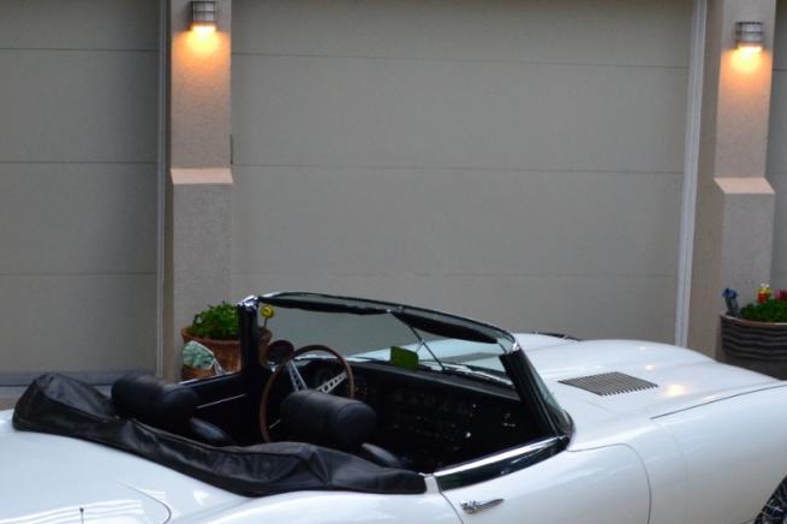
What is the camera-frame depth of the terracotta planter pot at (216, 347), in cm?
844.5
